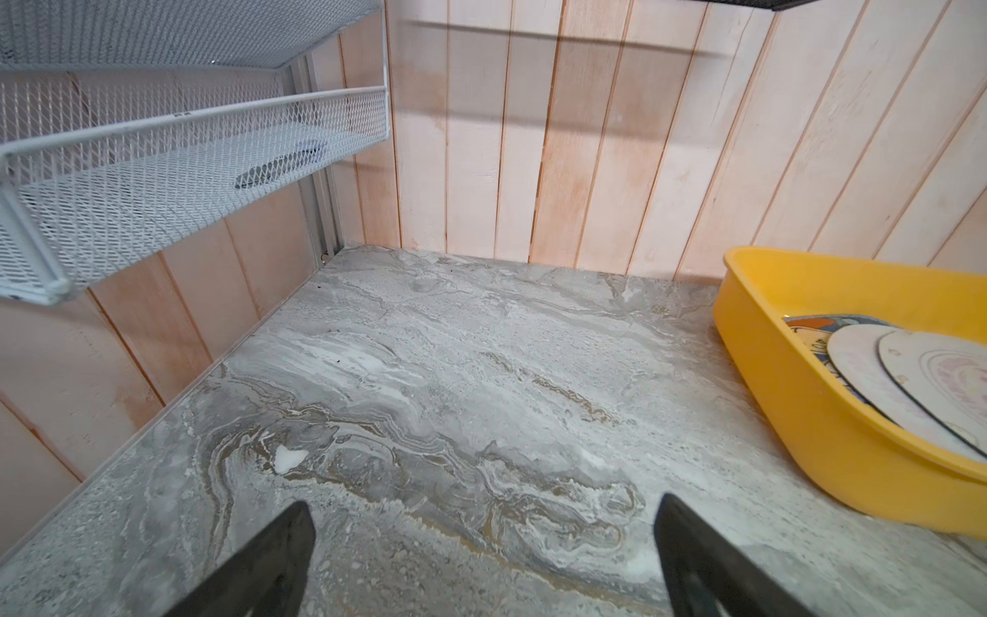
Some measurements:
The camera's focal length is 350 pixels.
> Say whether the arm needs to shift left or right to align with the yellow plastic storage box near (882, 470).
Right
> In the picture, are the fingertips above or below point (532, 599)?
Above
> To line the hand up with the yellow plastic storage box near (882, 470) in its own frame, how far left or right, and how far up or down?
0.22 m to the right, 0.07 m down
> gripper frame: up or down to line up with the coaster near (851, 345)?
Down
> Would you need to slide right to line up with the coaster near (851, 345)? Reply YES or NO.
YES
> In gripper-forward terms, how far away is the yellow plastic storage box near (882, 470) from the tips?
About 0.07 m
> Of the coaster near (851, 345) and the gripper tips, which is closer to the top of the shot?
The coaster near (851, 345)
